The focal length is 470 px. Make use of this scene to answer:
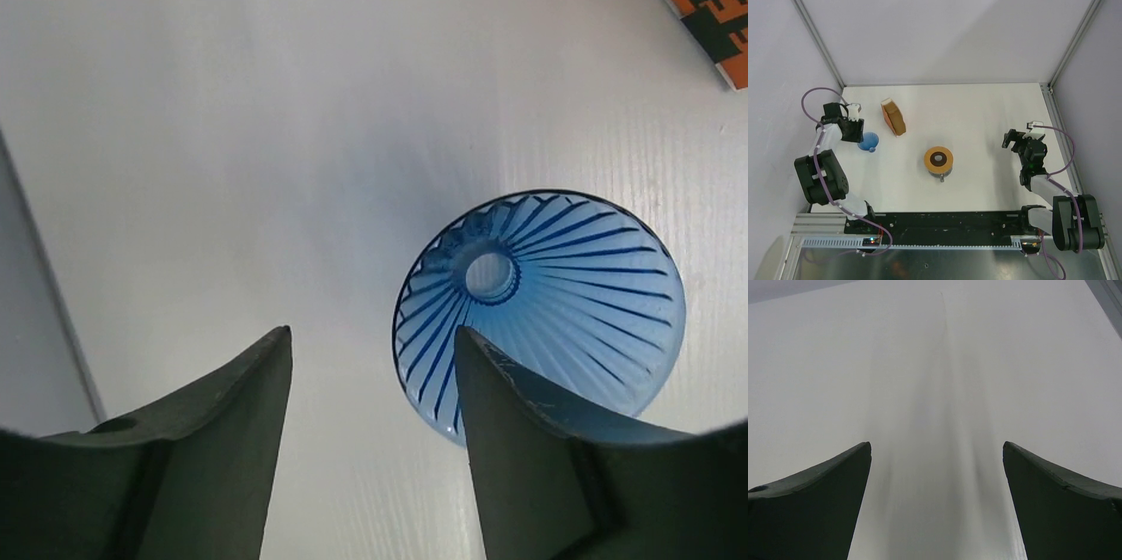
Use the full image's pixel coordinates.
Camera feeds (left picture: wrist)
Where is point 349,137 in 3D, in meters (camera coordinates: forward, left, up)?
(0.217, 0.011, 0.066)

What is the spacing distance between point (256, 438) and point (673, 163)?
0.701ft

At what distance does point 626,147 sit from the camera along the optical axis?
0.210 metres

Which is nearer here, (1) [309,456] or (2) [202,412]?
(2) [202,412]

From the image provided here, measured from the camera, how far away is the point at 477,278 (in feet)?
0.756

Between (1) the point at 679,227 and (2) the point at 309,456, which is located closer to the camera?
(1) the point at 679,227

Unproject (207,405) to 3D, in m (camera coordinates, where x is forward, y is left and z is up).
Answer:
(0.086, 0.031, -0.023)

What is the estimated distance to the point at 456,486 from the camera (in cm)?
26.5

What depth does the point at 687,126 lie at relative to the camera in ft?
0.674

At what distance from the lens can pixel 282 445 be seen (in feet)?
0.872

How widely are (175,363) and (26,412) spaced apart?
82 millimetres

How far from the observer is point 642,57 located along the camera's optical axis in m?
0.199

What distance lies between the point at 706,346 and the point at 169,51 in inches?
11.65

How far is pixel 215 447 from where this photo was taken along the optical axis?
7.9 cm

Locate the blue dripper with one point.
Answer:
[554,308]

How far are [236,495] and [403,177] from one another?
6.42 inches

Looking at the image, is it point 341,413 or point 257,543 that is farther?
point 341,413

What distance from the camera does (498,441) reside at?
0.312ft
